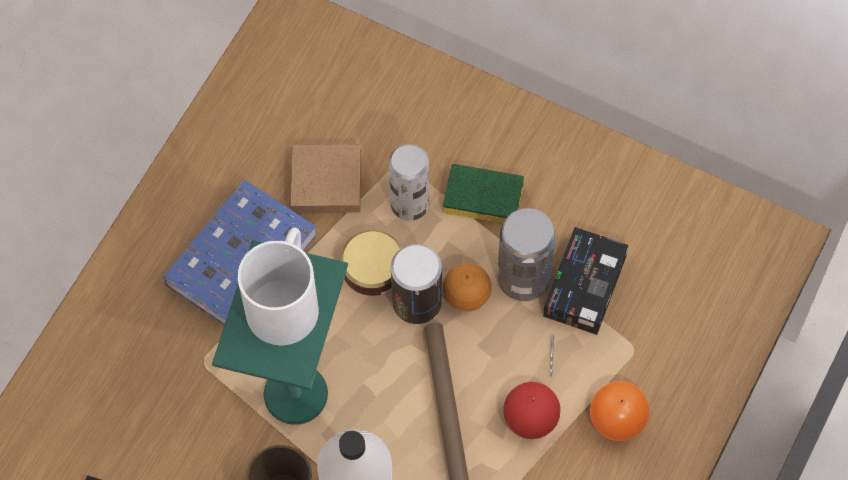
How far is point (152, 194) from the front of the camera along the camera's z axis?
9.219ft

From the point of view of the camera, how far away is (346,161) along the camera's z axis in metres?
2.799

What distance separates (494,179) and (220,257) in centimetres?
38.7

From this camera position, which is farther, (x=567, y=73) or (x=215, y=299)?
(x=567, y=73)

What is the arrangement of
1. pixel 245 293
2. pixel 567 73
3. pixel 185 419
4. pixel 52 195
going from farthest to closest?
pixel 52 195 > pixel 567 73 > pixel 185 419 > pixel 245 293

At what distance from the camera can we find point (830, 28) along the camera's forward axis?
2582 millimetres

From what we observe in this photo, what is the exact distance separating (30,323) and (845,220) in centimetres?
137.1

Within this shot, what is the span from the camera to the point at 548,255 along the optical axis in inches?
103.24

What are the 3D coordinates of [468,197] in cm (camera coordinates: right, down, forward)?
(6.0, -5.8, 277.3)

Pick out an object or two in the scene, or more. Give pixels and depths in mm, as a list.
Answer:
- mug (279,290): 2435 mm
- box (585,280): 2705 mm

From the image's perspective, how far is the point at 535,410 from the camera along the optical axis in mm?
2601

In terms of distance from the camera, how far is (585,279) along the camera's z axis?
2.706 metres

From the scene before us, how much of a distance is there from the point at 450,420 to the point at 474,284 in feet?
0.601

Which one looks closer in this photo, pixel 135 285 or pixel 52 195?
pixel 135 285

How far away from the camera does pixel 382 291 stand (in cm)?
272.8

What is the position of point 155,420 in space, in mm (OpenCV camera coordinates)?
(-352, 236, 2673)

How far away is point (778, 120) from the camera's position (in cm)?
283.5

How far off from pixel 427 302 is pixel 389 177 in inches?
7.04
